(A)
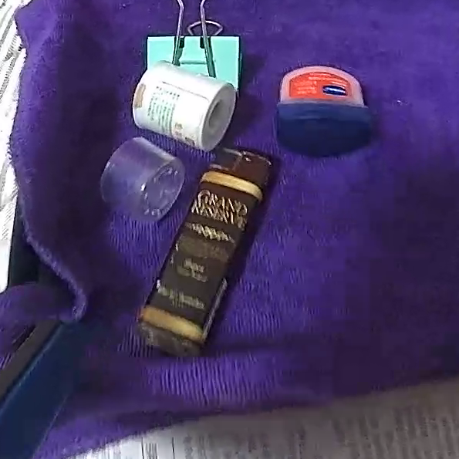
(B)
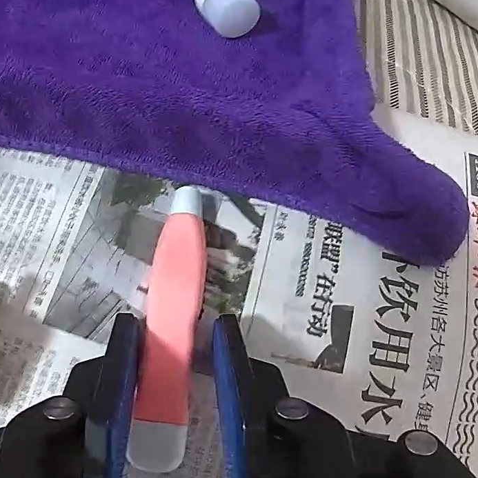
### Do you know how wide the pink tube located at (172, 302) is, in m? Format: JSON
{"result_m": 0.015}

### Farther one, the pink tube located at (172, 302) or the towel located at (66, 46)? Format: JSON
{"result": "towel"}

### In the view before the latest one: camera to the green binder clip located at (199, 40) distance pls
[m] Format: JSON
{"result_m": 0.198}

